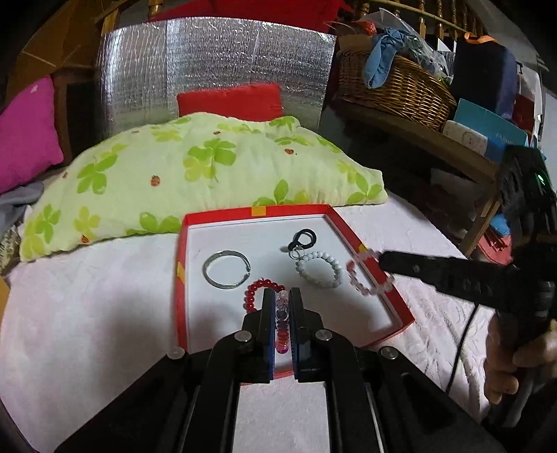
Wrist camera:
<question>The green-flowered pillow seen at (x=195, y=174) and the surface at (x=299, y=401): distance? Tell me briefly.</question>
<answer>My estimate is 355 mm.</answer>
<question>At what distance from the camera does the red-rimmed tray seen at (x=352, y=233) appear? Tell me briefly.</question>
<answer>About 343 mm.</answer>
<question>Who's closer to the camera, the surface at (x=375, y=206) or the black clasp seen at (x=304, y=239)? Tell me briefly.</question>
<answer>The black clasp seen at (x=304, y=239), I think.</answer>
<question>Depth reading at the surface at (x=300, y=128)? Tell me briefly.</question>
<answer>Its depth is about 643 mm.</answer>
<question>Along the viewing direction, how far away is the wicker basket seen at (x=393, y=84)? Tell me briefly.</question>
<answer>Estimated at 468 mm.</answer>
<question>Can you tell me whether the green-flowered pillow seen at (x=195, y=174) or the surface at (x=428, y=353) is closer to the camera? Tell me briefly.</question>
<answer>The surface at (x=428, y=353) is closer.</answer>
